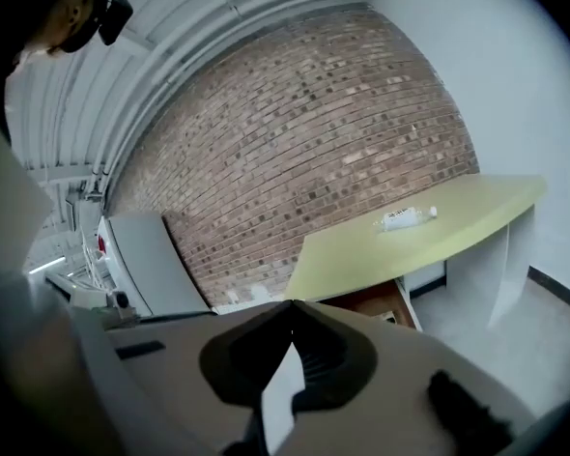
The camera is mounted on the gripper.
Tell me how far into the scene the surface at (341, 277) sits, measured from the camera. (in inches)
13.7 inches
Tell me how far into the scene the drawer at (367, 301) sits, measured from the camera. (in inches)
18.9 inches
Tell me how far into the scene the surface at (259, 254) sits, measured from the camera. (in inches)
43.2 inches
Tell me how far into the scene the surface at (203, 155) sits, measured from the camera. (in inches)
40.6 inches
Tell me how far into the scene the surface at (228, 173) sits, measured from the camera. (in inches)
39.8 inches
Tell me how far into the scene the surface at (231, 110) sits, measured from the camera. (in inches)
35.4 inches
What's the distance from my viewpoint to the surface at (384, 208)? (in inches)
29.7 inches
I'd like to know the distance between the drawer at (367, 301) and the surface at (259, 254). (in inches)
31.7 inches
